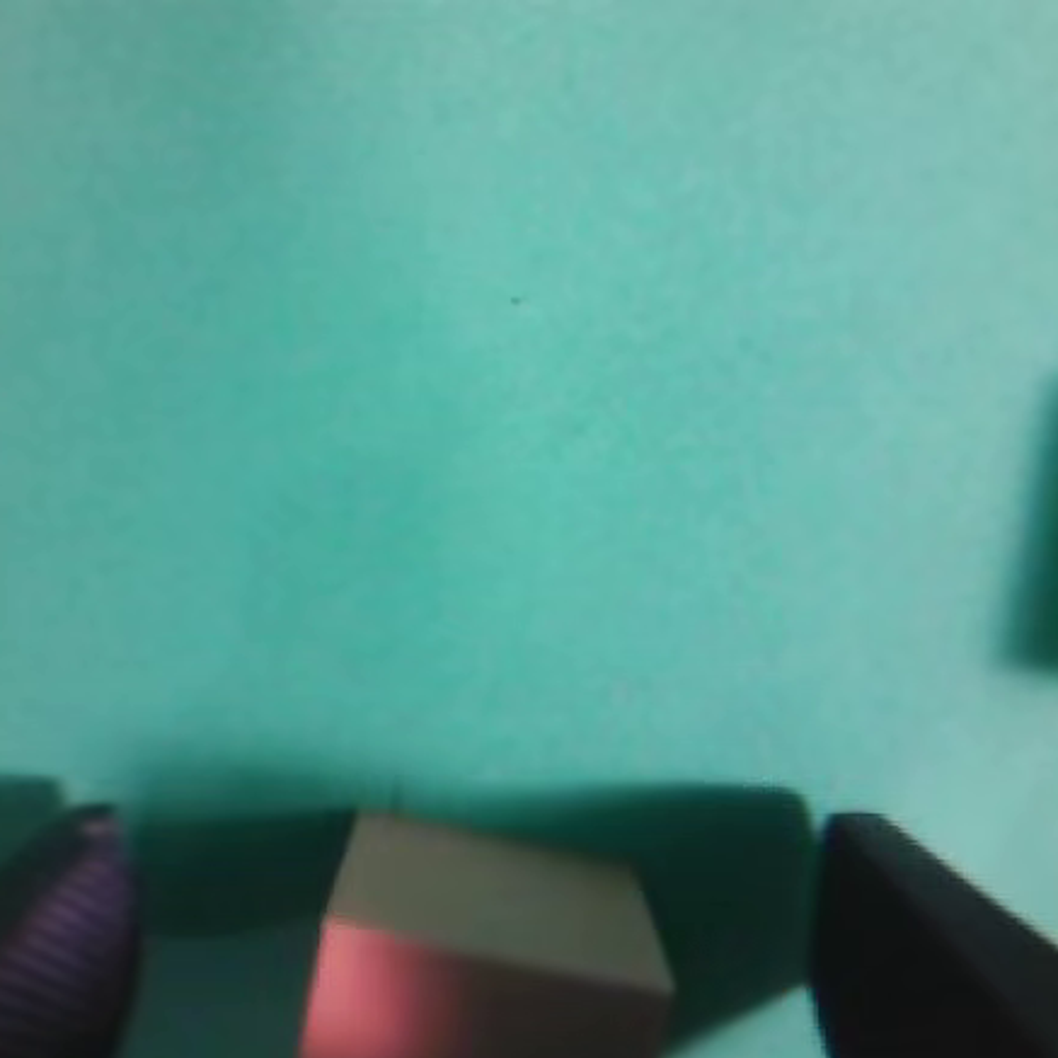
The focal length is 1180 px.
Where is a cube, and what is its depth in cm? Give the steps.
Pixel: (490, 986)
Opposite edges: (314, 983), (656, 1050)
Size in pixels = √((656 − 314)² + (1050 − 983)²) = 349 px
Actual size ≈ 2.9 cm
Depth = focal length × actual size / size in pixels = 1180 × 2.9 / 349 = 9.8 cm
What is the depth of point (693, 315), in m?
0.123
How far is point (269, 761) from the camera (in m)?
0.130
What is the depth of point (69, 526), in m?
0.128
